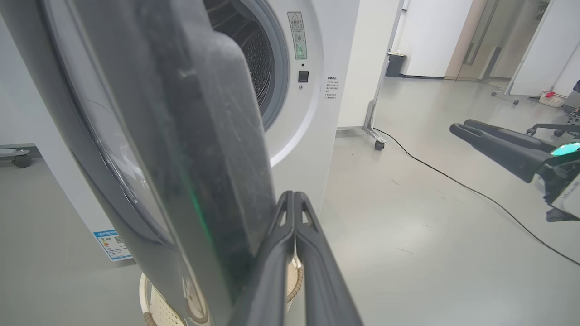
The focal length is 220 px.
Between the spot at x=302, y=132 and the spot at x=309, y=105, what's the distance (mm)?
Approx. 60mm
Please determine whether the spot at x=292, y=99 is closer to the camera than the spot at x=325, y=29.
Nope
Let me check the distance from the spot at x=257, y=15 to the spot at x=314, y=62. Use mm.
Approx. 126mm
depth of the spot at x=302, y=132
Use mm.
Approx. 493mm
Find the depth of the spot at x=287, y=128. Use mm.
Approx. 490mm
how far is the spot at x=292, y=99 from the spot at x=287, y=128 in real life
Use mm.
Approx. 66mm
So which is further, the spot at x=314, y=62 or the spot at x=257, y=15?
The spot at x=314, y=62
